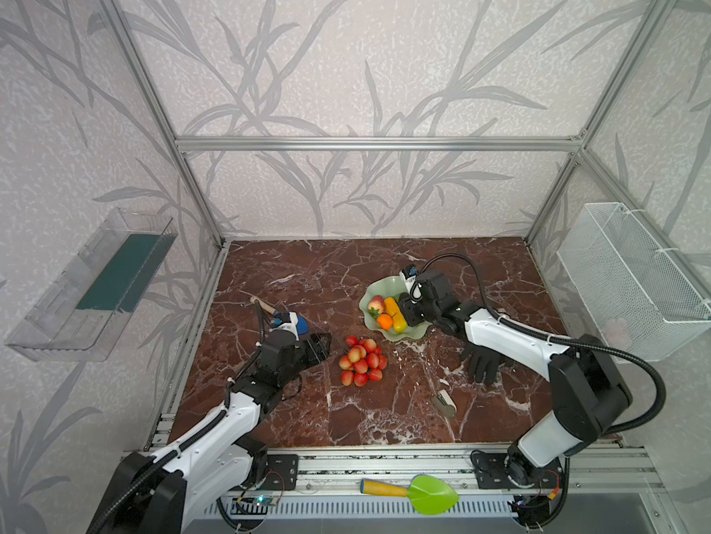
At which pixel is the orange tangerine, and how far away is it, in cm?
(384, 321), 97.5 cm
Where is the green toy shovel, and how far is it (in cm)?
(428, 495), 72.5 cm
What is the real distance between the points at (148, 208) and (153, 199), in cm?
3.7
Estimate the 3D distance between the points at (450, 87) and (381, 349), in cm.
73.9
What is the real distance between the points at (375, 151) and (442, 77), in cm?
27.0
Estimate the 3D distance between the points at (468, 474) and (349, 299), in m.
0.57
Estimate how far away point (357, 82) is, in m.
0.86
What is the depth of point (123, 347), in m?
0.79
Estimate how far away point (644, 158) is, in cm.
79.2
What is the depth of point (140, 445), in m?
0.84
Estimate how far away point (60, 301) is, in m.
0.62
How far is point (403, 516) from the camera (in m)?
0.71
